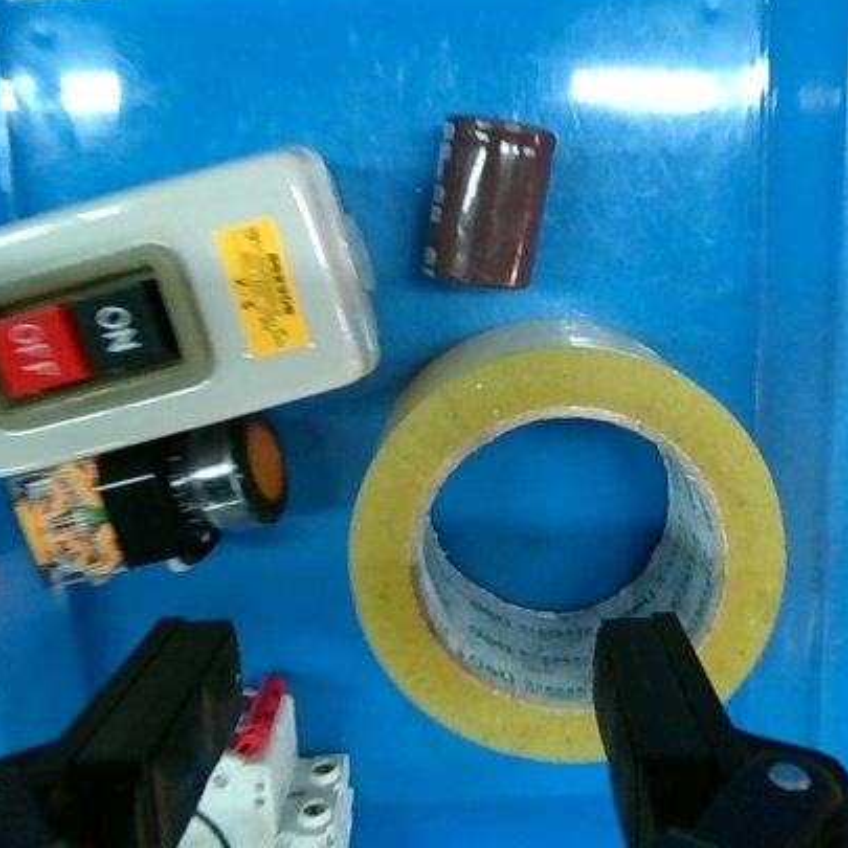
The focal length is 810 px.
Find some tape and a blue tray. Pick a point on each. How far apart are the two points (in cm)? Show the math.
Tape: at (497, 668), depth ≈ 21.9 cm
Blue tray: at (65, 26), depth ≈ 22.1 cm
Offset across the image ≈ 21.1 cm
Depth offset = 22.1 - 21.9 = 0.2 cm
Total distance = √(offset across the image² + depth offset²) = √(21.1² + 0.2²) = 21.1 cm
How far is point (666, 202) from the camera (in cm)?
23.4
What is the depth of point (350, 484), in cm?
24.9
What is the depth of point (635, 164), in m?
0.23
